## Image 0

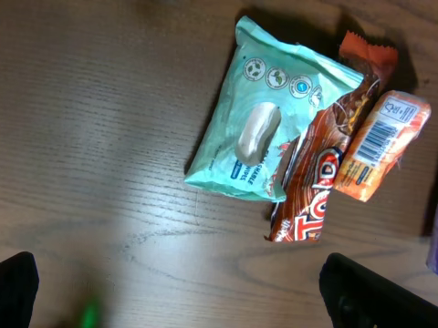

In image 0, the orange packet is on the right.
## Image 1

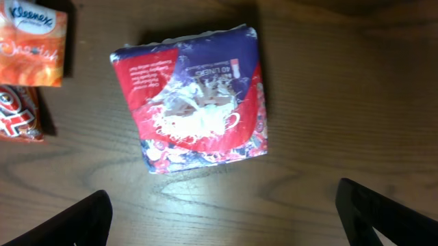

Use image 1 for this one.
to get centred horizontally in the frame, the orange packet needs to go right.
